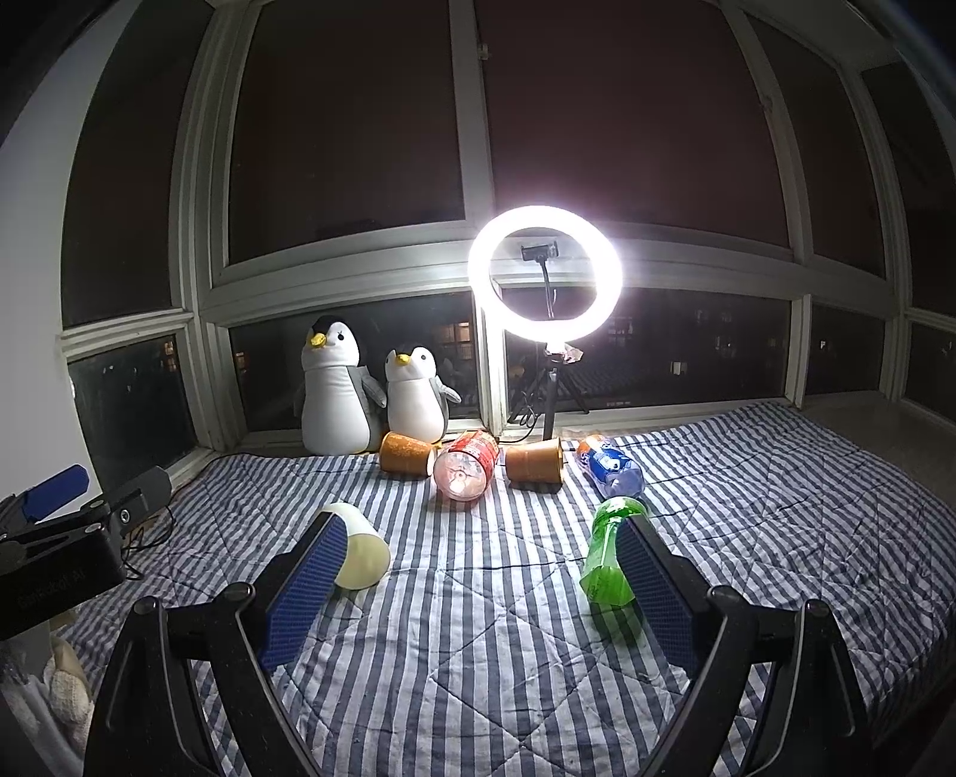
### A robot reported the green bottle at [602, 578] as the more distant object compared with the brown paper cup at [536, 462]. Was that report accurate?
no

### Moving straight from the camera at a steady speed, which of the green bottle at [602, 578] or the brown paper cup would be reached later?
the brown paper cup

